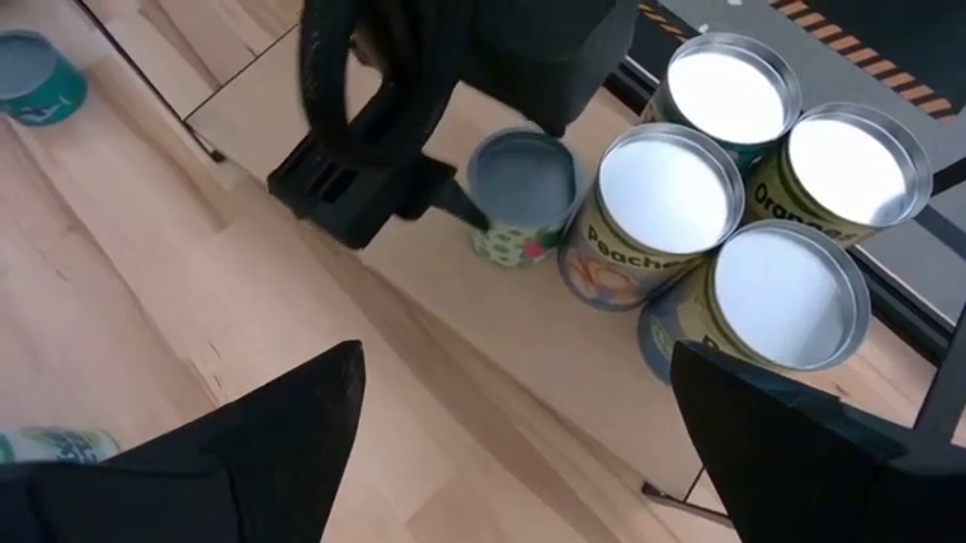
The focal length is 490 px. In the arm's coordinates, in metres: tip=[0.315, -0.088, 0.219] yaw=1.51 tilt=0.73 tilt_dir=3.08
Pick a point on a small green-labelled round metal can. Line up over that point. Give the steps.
Small green-labelled round metal can: at (729, 92)
Where the gripper would land: (498, 431)
Error right in the image ≈ 0.119 m
Error up in the image ≈ 0.158 m
Image right, in the arm's axes = (cos(yaw), sin(yaw)) = (cos(1.51), sin(1.51)) = (0.061, 0.998)
Image up, in the arm's axes = (-sin(yaw), cos(yaw)) = (-0.998, 0.061)
Move = error right × image right + error up × image up = 0.119 × (0.061, 0.998) + 0.158 × (-0.998, 0.061) = (-0.150, 0.128) m
Target = tip + move = (0.315, -0.088) + (-0.150, 0.128) = (0.165, 0.040) m
Length of the move = √((-0.150)² + 0.128²) = 0.197 m
Lined up before the move (within 0.02 m)? 0.197 ≥ 0.02, so no
